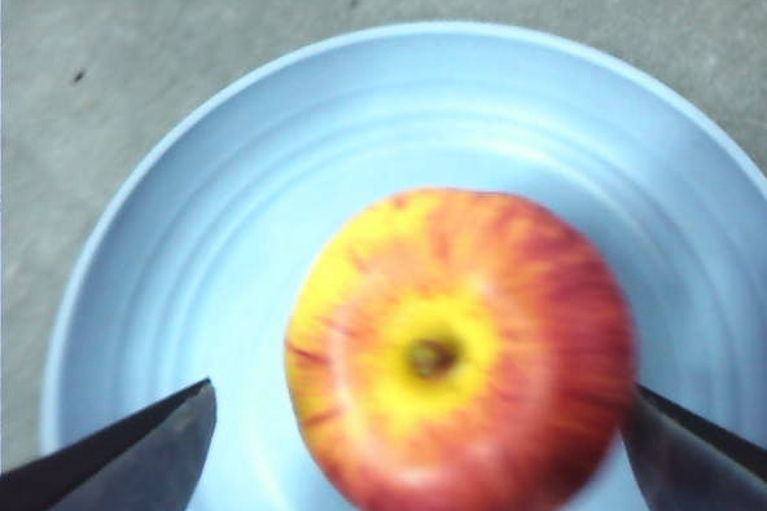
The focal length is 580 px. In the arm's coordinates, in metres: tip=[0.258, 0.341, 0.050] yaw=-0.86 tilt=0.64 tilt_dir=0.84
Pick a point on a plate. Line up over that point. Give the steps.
Plate: pixel (197, 258)
Spot straight below the gripper: (424, 395)
Error right in the picture ≈ -0.076 m
Error up in the picture ≈ 0.046 m
Picture right, in the arm's axes = (cos(yaw), sin(yaw)) = (cos(-0.86), sin(-0.86)) = (0.652, -0.758)
Picture up, in the arm's axes = (-sin(yaw), cos(yaw)) = (0.758, 0.652)
Move = error right × picture right + error up × picture up = -0.076 × (0.652, -0.758) + 0.046 × (0.758, 0.652) = (-0.015, 0.088) m
Target = tip + move = (0.258, 0.341) + (-0.015, 0.088) = (0.243, 0.429) m
Length of the move = √((-0.015)² + 0.088²) = 0.089 m
Lined up to begin with (within 0.02 m)? 0.089 ≥ 0.02, so no
